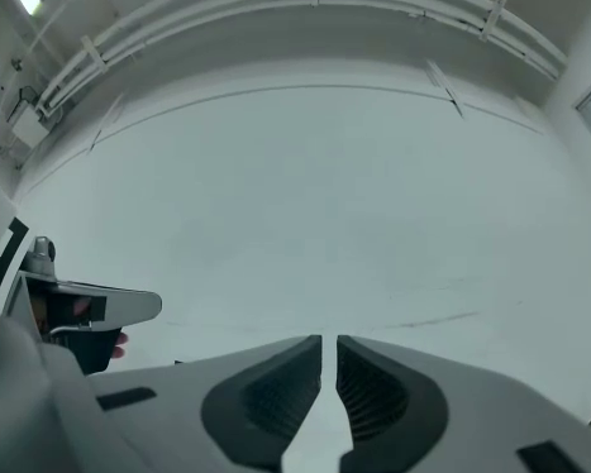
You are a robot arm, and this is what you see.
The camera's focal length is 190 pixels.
pixel column 239, row 194 depth	675mm
dist pixel column 319, row 406 to pixel column 325, row 178	707mm
nearer item, pixel column 385, row 118 vs pixel column 205, row 80	pixel column 385, row 118
3D dist pixel column 239, row 194 to pixel column 385, row 118	701mm
pixel column 214, row 201 z distance from camera	681mm
